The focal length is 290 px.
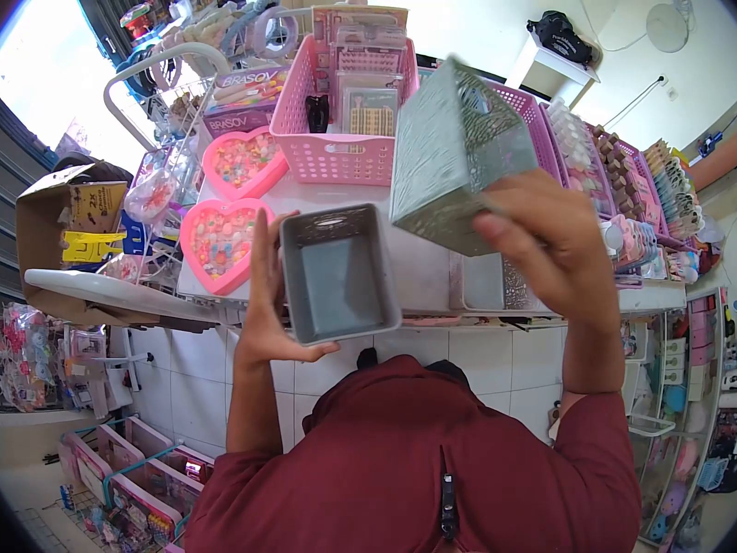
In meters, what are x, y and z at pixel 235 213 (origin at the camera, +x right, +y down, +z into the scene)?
(-0.192, -0.090, 0.370)

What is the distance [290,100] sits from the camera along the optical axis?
1.082ft

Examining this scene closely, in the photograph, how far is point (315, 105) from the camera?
1.309ft

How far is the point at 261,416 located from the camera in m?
0.340

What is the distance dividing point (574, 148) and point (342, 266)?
1.442 ft

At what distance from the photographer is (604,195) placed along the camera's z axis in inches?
14.39

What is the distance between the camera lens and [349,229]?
365mm

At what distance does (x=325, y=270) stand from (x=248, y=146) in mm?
251

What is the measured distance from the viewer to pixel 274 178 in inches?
15.53

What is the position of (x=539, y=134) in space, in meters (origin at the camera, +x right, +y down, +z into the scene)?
(0.316, -0.262, 0.406)

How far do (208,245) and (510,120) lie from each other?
40.9 centimetres

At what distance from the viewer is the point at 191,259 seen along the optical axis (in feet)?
1.126

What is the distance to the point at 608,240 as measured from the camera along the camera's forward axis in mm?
278

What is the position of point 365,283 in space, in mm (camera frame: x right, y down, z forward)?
(-4, 9, 364)

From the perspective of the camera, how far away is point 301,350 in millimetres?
269
